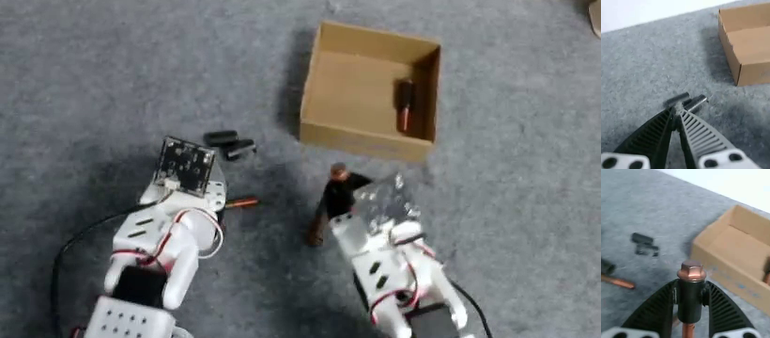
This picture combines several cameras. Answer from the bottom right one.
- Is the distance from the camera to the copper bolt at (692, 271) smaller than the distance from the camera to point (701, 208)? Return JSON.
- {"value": true}
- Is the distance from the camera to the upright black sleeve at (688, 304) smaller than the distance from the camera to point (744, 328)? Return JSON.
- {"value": false}
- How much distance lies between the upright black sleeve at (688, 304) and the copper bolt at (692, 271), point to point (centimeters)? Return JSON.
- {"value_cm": 2.6}
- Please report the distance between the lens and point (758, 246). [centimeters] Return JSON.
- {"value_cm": 31.2}
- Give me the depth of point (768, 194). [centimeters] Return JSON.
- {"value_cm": 38.0}
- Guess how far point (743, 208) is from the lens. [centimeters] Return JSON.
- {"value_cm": 30.7}
